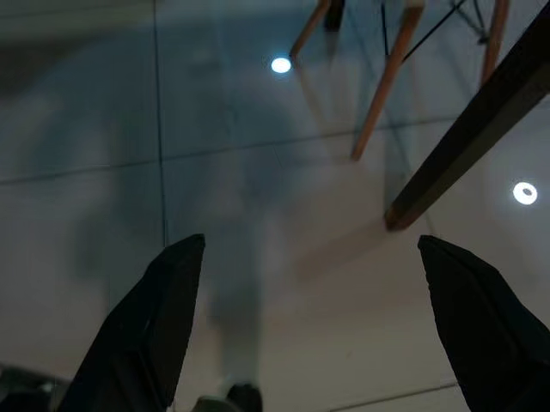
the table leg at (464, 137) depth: 45 cm.
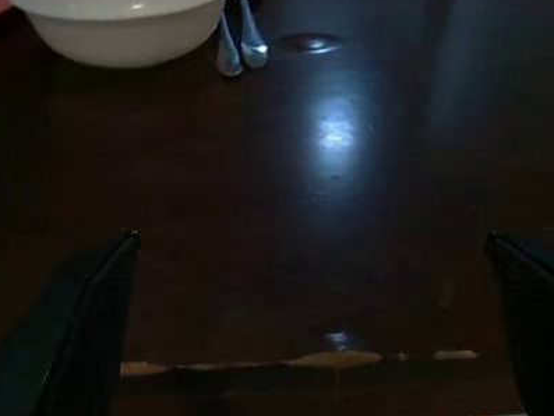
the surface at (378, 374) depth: 19 cm.
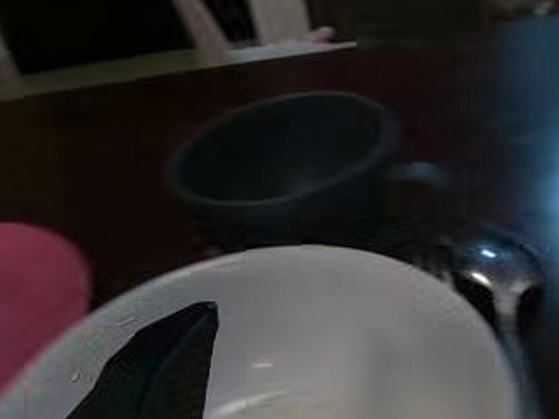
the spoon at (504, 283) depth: 25 cm.
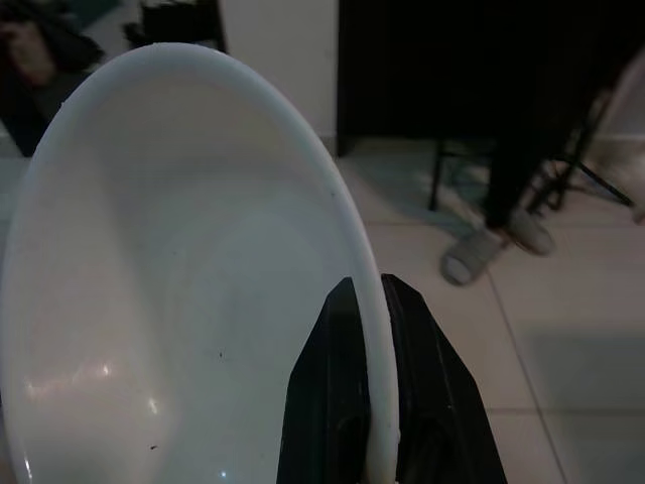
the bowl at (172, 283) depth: 14 cm.
